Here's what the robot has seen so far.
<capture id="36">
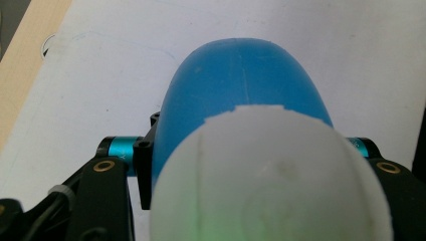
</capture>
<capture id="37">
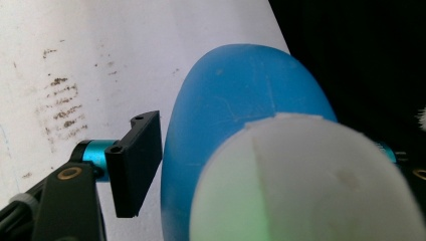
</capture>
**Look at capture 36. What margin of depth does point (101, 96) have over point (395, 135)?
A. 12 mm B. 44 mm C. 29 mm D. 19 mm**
B. 44 mm

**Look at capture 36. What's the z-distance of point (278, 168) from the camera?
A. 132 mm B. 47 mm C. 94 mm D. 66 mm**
D. 66 mm

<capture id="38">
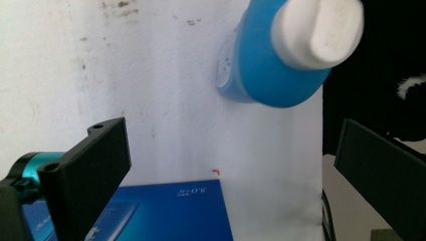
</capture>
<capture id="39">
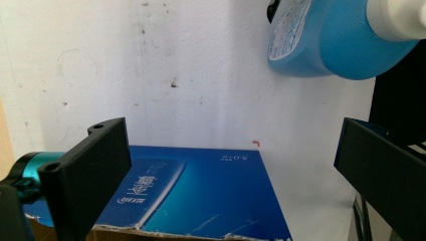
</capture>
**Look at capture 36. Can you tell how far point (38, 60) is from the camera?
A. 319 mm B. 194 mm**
A. 319 mm

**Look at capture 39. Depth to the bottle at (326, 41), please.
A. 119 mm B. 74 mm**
A. 119 mm

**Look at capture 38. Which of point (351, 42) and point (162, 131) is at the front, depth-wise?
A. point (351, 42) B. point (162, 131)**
A. point (351, 42)

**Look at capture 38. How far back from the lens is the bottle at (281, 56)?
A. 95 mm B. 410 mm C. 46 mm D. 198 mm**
A. 95 mm

